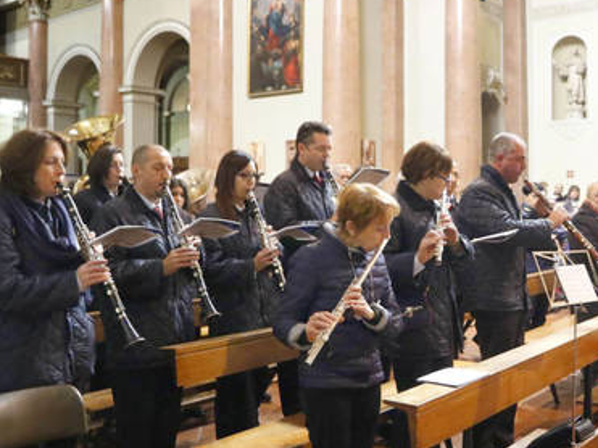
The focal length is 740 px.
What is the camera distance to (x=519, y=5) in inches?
552

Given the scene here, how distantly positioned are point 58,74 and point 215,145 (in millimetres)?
7616

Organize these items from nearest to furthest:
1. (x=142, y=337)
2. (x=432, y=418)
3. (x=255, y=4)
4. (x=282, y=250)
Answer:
(x=432, y=418) → (x=142, y=337) → (x=282, y=250) → (x=255, y=4)

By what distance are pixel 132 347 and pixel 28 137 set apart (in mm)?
1125

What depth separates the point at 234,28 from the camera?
13.8 m

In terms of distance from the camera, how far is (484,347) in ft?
14.1

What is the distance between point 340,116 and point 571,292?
9.09m

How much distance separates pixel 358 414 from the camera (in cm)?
290

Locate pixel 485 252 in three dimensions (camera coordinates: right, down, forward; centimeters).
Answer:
(108, 16, 425)

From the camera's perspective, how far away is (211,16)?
14.0 m

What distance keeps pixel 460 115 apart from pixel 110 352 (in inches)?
379

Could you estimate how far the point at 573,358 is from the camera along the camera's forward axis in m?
3.73

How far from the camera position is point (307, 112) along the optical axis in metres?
12.8

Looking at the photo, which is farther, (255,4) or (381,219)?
(255,4)

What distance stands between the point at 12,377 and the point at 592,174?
1259 cm

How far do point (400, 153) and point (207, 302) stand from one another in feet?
32.2

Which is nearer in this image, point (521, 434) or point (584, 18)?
point (521, 434)

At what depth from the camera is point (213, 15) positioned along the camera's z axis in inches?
547

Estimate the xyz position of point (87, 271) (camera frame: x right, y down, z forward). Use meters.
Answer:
(-0.81, 0.18, 2.88)

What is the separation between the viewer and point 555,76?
1402 cm

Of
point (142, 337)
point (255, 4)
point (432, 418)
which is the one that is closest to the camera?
point (432, 418)

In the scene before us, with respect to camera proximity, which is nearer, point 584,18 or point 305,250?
point 305,250

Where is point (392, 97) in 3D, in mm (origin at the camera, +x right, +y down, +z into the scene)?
(1647, -2228, 12911)
